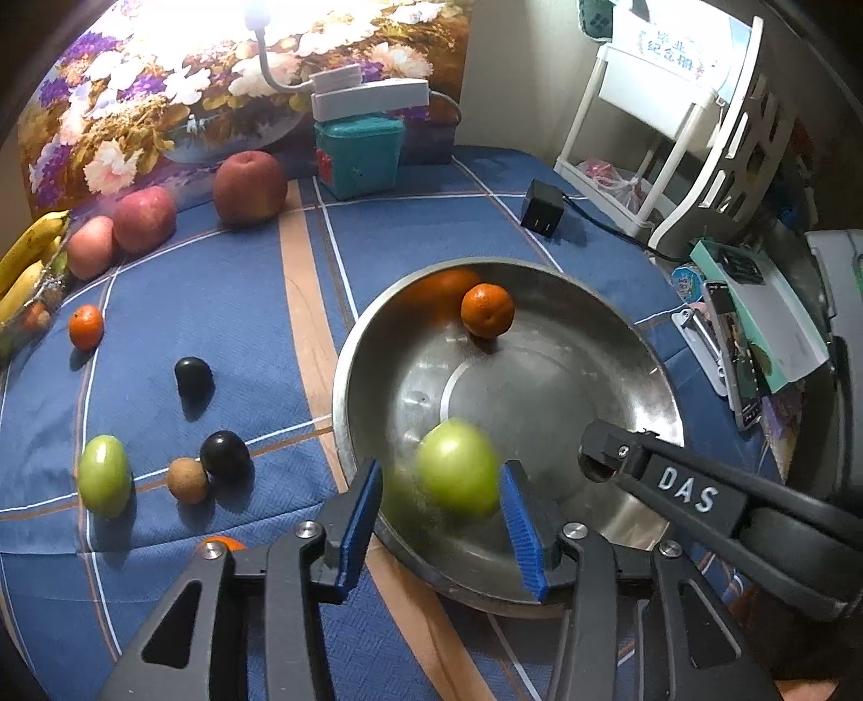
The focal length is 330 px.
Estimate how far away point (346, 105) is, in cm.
22.5
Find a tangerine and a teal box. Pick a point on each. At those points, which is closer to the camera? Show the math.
Tangerine: pixel (486, 305), depth ≈ 21.0 cm
Teal box: pixel (357, 152), depth ≈ 25.8 cm
Compare the depths: 21.0 < 25.8
Closer to the camera: tangerine
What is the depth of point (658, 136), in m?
0.501
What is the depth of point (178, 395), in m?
0.170
